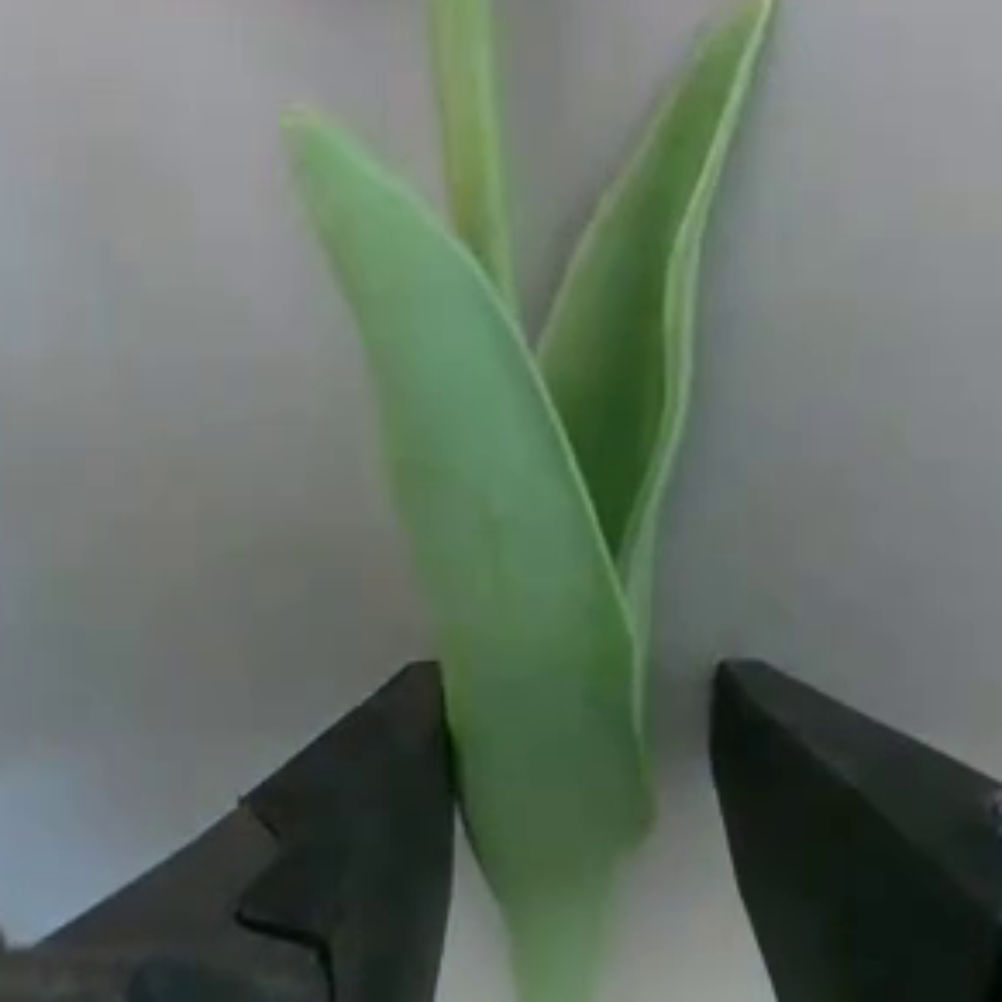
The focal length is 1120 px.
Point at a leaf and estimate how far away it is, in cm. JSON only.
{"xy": [621, 321], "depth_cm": 8.6}
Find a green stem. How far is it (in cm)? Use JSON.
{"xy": [483, 201], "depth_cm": 8.4}
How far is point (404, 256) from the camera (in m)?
0.08
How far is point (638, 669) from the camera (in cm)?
9.9
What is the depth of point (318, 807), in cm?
7.5
